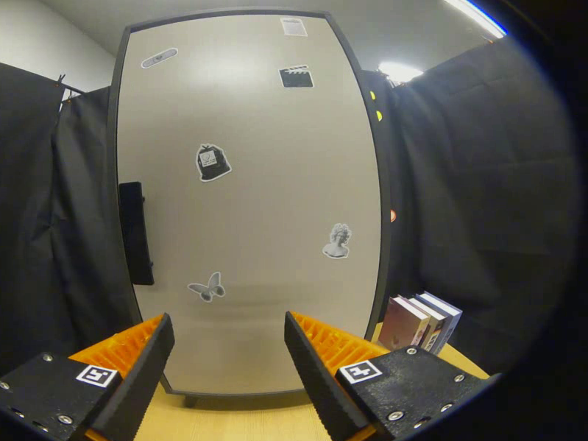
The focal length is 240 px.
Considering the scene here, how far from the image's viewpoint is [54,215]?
670 millimetres

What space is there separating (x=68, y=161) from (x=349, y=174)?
1.223 m

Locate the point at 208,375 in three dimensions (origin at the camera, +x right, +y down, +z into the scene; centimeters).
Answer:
(-13.7, 34.6, 35.0)

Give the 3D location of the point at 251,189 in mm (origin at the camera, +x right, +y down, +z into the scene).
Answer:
(-52, -44, 295)

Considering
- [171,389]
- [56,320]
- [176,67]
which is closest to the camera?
[176,67]

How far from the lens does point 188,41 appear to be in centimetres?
24.9

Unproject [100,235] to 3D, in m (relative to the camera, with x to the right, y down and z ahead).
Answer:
(-0.807, 0.081, 0.781)

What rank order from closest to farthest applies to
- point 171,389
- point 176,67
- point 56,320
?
point 176,67 < point 171,389 < point 56,320

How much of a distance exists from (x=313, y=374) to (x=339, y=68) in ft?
1.299

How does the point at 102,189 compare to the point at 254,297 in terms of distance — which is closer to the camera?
the point at 254,297

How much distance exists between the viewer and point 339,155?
30.7cm

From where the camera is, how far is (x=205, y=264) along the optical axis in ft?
0.977

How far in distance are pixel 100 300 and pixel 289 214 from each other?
3.327ft

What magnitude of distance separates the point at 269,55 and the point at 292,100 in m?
0.095

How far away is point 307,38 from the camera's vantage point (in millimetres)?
276

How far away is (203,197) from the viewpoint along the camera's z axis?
286mm

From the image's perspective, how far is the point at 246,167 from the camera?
0.951ft

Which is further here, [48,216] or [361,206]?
[48,216]

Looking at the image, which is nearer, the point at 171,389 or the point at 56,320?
the point at 171,389

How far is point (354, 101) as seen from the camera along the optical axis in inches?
11.81

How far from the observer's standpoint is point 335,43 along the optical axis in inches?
11.16

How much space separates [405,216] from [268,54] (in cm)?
85.5

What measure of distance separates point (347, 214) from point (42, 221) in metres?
1.175
